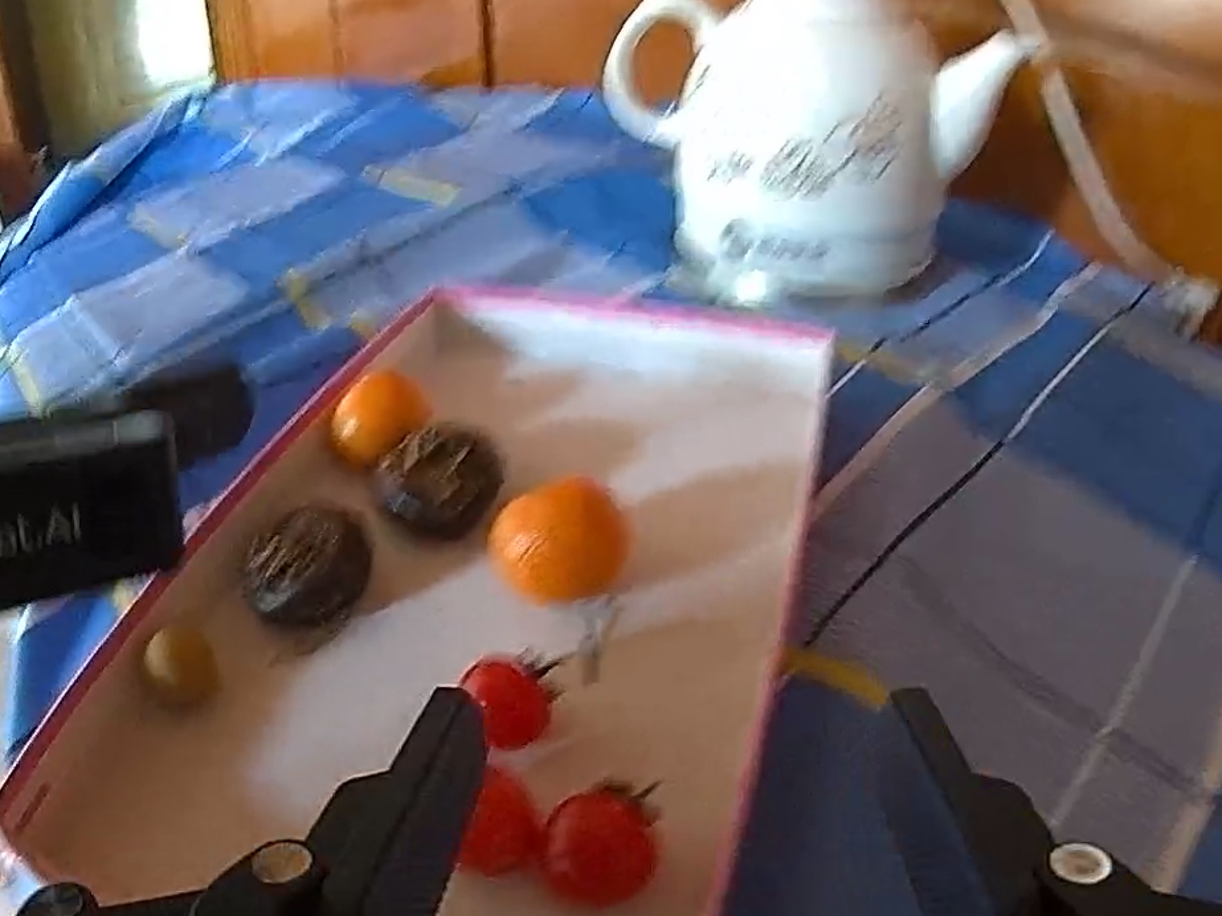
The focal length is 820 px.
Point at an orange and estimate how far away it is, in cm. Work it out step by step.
Pixel: (559, 543)
Opposite edges: (500, 572), (623, 516)
Size in the image = √((623 - 500)² + (572 - 516)²) = 135 px
Real size ≈ 4.0 cm
Depth = focal length · real size / size in the image = 820 · 4.0 / 135 = 24.3 cm
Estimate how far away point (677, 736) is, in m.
0.215
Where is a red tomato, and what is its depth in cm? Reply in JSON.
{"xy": [596, 847], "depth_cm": 16.8}
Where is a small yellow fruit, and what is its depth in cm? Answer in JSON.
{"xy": [176, 657], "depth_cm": 20.2}
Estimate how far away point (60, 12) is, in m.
2.559
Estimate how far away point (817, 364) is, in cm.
32.8
